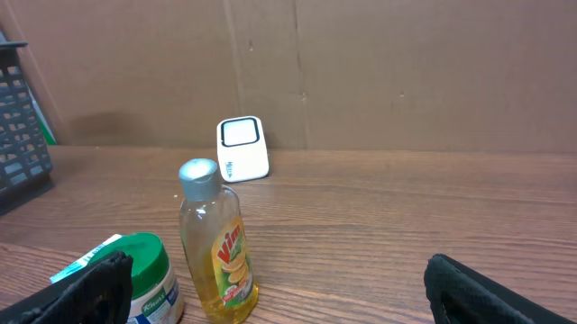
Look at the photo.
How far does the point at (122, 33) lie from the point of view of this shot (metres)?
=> Roughly 0.674 metres from the viewpoint.
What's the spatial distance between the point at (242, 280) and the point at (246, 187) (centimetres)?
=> ~26.5 centimetres
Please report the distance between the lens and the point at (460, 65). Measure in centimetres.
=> 50.6 centimetres from the camera.
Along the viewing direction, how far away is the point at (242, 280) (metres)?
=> Maybe 0.271 metres.
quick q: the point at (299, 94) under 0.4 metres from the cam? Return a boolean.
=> false
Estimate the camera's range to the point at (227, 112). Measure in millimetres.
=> Maybe 683 millimetres.
